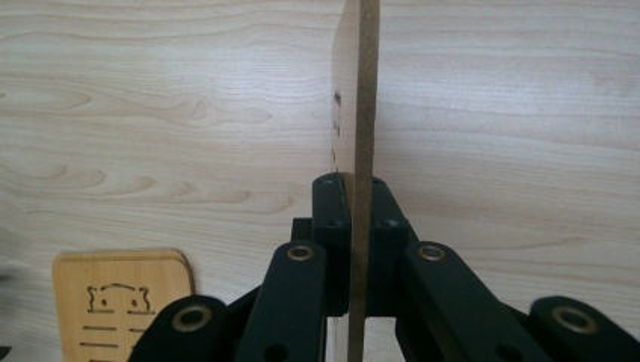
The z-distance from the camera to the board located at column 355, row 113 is 7.0 centimeters.
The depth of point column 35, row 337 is 30.7 centimeters.
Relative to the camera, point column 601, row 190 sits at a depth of 18.5 centimeters.
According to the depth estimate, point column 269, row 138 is 23.2 centimeters from the camera.
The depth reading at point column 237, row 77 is 23.5 centimeters.
